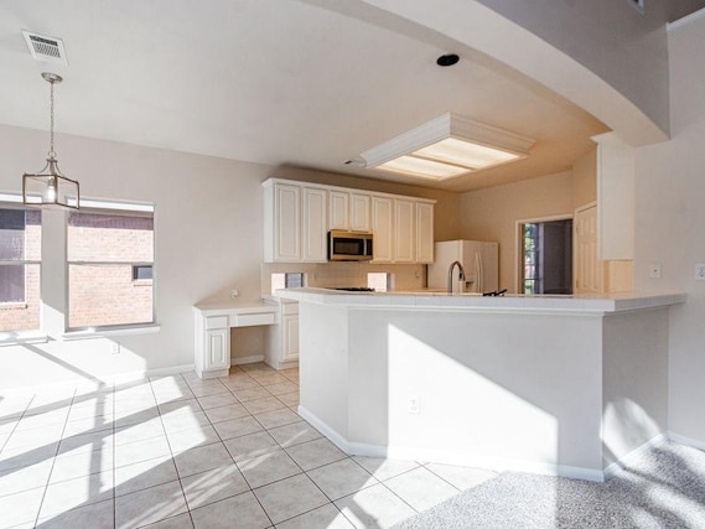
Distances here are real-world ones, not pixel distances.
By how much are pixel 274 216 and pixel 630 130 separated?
364cm

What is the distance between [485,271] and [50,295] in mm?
6026

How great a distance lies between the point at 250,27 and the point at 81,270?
3364 mm

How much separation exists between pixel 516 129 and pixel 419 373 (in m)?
2.81

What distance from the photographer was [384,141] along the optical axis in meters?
4.25

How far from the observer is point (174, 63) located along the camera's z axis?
2.61 m

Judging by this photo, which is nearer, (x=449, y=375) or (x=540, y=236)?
(x=449, y=375)

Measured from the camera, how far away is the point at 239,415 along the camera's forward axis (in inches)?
129

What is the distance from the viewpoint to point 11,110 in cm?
332

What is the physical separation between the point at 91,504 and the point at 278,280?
3.41 metres

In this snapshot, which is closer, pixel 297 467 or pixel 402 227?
pixel 297 467

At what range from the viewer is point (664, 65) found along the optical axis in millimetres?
2787

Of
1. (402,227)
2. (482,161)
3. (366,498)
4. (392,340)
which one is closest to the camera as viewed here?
(366,498)

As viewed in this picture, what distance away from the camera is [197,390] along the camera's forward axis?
3.91m

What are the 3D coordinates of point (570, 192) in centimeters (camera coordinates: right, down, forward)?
(313, -104, 555)

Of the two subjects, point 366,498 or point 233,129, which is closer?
point 366,498

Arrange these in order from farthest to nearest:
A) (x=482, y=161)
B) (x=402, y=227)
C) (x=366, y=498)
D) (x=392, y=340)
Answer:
(x=402, y=227)
(x=482, y=161)
(x=392, y=340)
(x=366, y=498)

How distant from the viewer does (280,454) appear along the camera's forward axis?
2609 mm

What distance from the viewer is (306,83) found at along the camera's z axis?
2929mm

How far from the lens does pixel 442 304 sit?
2.37 m

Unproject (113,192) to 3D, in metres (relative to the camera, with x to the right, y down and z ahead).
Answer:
(-2.69, -0.81, 4.13)

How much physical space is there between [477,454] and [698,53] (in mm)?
3145

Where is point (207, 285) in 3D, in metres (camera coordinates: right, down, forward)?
(-1.84, 0.27, 4.70)
